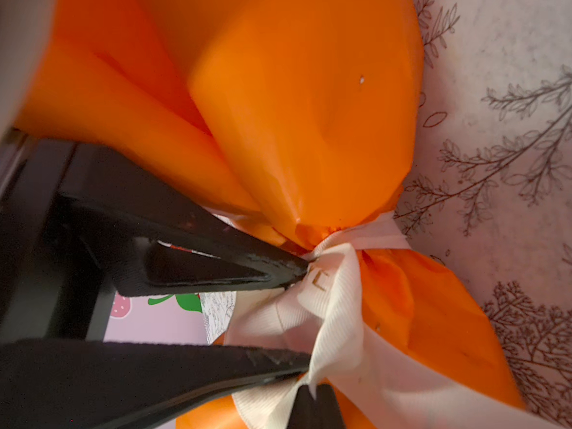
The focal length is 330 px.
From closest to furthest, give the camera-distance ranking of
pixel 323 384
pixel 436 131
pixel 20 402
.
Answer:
pixel 20 402 → pixel 323 384 → pixel 436 131

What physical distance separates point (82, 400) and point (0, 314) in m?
0.025

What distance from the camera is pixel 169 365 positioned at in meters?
0.085

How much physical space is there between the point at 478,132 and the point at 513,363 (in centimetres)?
7.8

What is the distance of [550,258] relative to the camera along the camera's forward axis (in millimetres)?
94

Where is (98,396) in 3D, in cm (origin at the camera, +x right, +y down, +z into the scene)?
(-4.0, 3.7, 7.6)

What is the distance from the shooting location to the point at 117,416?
0.247ft

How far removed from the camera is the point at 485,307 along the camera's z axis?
0.380 ft

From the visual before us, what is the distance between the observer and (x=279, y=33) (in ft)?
0.290

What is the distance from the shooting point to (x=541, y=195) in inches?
3.70

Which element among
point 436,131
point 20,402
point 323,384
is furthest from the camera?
point 436,131

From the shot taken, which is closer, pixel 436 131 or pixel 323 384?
pixel 323 384

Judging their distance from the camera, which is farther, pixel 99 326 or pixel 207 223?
pixel 99 326

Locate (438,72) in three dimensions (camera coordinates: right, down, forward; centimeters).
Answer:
(5.9, -5.1, 12.1)

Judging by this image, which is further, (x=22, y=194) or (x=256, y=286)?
(x=256, y=286)

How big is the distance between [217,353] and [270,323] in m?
0.030

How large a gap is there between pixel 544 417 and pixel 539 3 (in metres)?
0.122

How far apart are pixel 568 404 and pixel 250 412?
0.101 meters

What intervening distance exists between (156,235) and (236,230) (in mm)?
24

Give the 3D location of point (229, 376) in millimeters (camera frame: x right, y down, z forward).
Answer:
(-15, 42, 91)

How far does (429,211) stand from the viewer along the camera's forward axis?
13.3 cm

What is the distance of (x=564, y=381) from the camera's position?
0.309ft

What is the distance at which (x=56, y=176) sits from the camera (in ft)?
0.308
